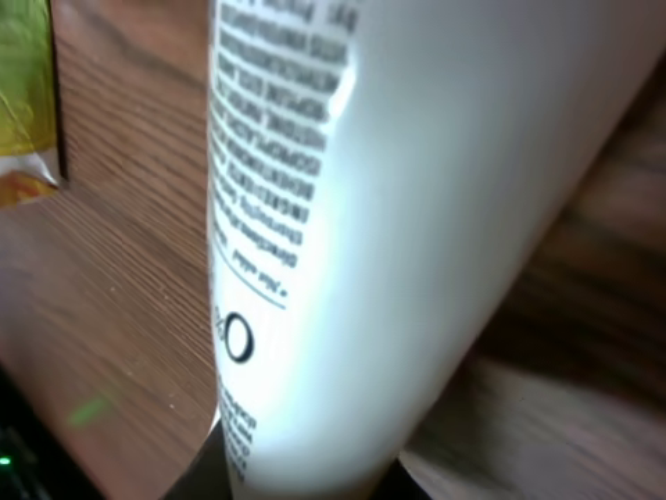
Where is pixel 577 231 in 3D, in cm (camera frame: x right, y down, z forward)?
(4.1, -0.3, 7.8)

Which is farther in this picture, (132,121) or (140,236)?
(140,236)

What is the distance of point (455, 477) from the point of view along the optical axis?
0.114m

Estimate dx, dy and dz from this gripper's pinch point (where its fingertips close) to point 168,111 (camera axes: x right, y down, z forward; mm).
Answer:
(-40, -75, 33)

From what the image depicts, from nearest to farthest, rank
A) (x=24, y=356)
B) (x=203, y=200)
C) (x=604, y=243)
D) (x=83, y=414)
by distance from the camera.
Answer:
(x=604, y=243) → (x=203, y=200) → (x=83, y=414) → (x=24, y=356)

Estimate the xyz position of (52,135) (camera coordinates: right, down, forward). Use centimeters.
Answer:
(-10.9, -4.4, 16.5)

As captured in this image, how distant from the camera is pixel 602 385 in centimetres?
8.5

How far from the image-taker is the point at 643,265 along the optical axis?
0.075m

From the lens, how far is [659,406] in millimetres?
81

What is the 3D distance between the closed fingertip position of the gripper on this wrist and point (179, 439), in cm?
14.4

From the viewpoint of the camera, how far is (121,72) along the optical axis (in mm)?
134

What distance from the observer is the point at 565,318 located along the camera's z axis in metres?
0.085

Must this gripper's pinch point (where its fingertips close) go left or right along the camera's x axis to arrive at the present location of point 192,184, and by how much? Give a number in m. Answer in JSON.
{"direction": "left", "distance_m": 0.035}

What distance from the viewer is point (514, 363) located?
0.094 meters

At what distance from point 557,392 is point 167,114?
12.0 cm

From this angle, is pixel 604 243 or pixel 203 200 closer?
pixel 604 243

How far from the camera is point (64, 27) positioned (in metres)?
0.143

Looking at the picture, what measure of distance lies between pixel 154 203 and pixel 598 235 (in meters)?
0.127

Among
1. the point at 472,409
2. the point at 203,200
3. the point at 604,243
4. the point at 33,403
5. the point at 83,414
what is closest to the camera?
the point at 604,243

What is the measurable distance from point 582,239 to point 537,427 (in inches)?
1.44

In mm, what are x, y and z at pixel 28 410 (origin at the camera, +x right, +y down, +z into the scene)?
(-282, 149, 392)

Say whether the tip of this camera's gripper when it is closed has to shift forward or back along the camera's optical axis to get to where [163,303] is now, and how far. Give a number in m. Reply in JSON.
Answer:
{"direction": "forward", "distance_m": 0.076}

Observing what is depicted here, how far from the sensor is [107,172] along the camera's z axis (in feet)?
0.526

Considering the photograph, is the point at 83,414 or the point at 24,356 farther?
the point at 24,356

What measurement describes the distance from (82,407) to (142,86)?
0.814 ft

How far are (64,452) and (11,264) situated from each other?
244 mm

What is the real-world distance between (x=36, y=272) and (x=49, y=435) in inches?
8.21
